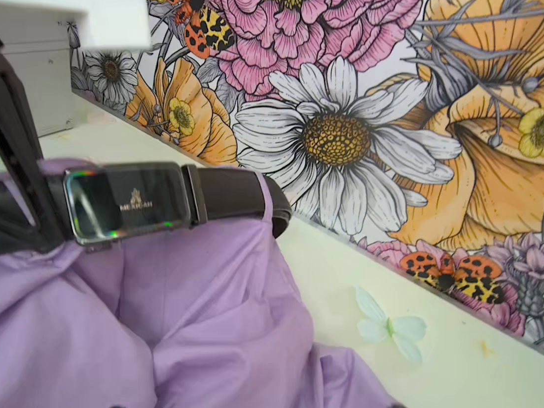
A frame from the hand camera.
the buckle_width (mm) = 39
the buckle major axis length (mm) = 73
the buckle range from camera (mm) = 189
